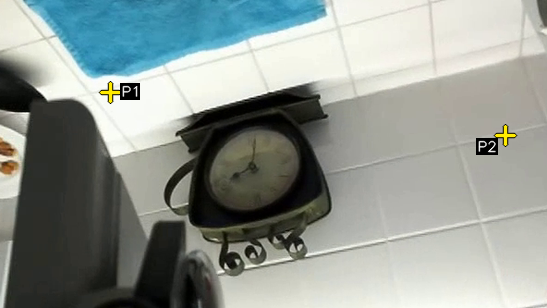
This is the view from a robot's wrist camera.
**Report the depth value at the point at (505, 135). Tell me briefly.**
Roughly 86.4 cm.

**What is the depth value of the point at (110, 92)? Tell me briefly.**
Roughly 88.2 cm from the viewpoint.

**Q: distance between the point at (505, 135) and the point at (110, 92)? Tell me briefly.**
50.9 cm

